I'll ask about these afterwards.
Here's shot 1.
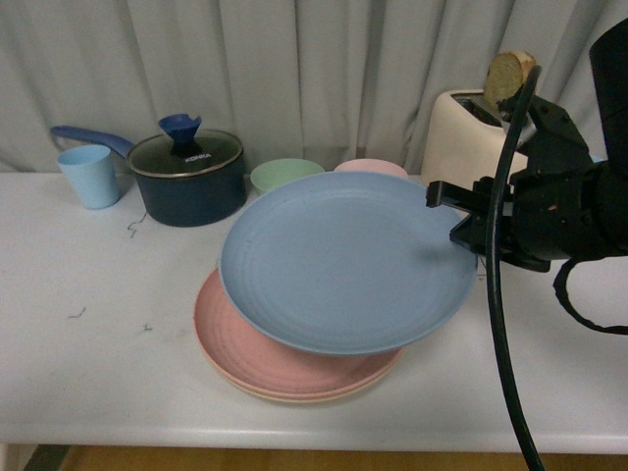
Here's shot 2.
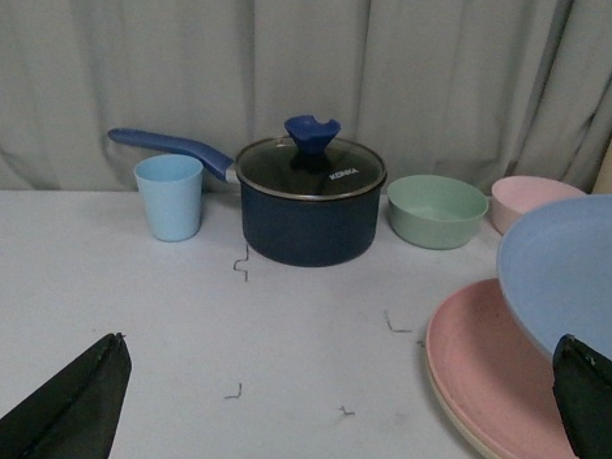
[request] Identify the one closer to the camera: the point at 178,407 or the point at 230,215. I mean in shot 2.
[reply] The point at 178,407.
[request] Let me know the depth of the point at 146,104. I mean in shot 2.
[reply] Approx. 61.3 cm.
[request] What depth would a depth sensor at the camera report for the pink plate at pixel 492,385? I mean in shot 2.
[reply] Approx. 42.3 cm.
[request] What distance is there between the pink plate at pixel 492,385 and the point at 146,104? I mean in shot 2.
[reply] Approx. 47.6 cm.
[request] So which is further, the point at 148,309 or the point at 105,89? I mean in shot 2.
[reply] The point at 105,89.
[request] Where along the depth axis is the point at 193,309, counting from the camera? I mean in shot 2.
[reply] Approx. 50.4 cm.
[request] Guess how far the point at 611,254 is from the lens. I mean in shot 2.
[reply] Approx. 42.2 cm.
